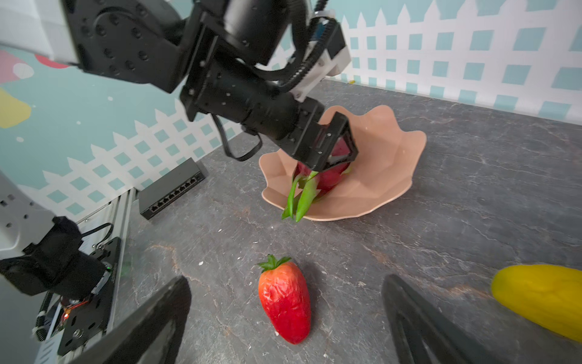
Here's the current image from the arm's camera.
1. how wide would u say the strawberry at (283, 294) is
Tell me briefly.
Probably around 5.3 cm.
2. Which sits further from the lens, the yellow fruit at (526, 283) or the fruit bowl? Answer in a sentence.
The fruit bowl is more distant.
